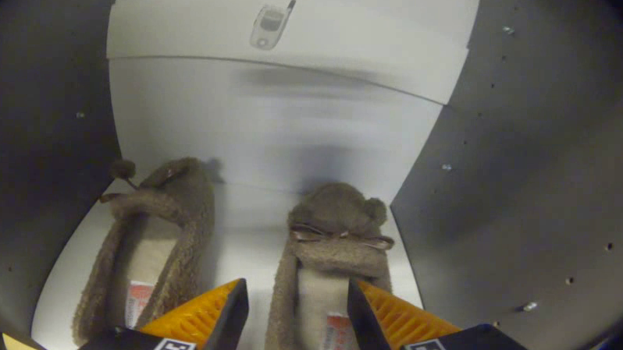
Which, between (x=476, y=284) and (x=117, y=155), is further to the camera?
(x=117, y=155)

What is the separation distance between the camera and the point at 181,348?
5.9 cm

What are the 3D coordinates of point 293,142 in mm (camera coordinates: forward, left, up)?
(251, 18, 37)

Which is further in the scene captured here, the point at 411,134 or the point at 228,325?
the point at 411,134

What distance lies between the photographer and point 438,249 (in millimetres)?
178

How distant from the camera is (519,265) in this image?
0.095 metres

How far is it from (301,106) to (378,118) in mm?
73

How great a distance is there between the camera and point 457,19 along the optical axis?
15.9 cm

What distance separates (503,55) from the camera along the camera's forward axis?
0.122m

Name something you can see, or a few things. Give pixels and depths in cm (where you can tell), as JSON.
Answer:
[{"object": "white shelf", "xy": [247, 238], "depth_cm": 21.9}, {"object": "small metal fitting", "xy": [508, 30]}, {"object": "white back panel", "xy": [286, 121], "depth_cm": 23.6}, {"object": "open shoe cabinet", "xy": [37, 152]}]

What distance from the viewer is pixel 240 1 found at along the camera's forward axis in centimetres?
16.2

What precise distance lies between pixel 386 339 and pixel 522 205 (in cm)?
10.8

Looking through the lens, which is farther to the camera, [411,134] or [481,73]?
[411,134]

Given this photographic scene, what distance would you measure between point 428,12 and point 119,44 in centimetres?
29.5

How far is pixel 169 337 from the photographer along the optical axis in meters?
0.068

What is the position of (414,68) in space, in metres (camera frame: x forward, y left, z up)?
(0.197, -0.092, 0.110)

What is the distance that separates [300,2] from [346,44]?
0.058 meters

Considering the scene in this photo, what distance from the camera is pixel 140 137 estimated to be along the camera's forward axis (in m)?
0.245
